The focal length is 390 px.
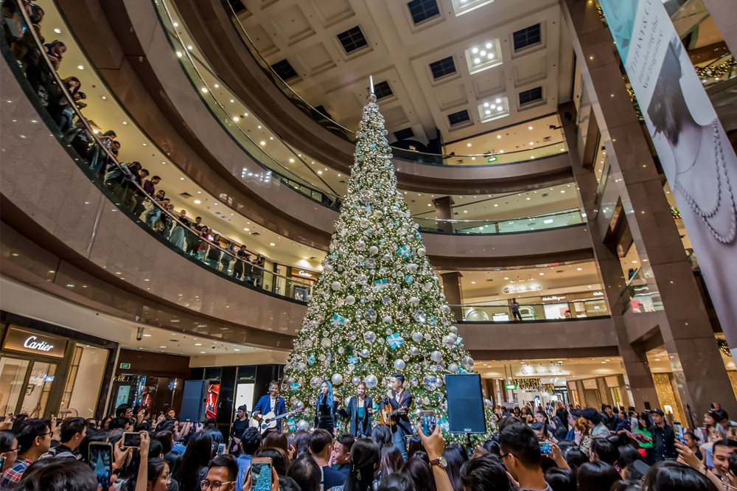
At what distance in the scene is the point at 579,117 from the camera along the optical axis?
16812mm

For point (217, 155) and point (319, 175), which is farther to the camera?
point (319, 175)

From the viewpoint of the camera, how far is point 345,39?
16516 mm

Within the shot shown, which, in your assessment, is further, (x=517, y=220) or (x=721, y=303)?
(x=517, y=220)

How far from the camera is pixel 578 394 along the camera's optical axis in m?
22.2

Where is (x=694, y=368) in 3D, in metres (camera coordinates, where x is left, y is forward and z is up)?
(-7.18, 8.64, -2.72)

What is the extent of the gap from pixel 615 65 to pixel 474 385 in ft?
43.5

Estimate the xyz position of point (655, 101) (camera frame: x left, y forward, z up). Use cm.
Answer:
(-566, 773, 284)

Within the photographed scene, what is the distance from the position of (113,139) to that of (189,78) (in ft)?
9.03

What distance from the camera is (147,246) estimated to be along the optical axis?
8047mm

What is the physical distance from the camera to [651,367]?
581 inches

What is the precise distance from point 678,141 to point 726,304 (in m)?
2.96

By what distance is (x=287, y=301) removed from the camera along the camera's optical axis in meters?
12.8

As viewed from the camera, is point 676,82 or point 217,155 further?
point 217,155

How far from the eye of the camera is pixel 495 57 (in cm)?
1769

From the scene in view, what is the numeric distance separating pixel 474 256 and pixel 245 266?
1089cm

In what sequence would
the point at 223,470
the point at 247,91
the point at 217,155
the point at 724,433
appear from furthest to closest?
the point at 247,91 > the point at 217,155 > the point at 724,433 > the point at 223,470

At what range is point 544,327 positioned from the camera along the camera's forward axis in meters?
15.9

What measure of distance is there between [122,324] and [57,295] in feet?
9.77

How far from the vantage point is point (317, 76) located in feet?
60.0

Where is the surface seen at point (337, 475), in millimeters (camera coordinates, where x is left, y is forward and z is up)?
(226, 2838, -1665)

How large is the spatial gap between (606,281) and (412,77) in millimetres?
12268

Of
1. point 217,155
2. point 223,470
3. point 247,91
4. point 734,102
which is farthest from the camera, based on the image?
point 247,91
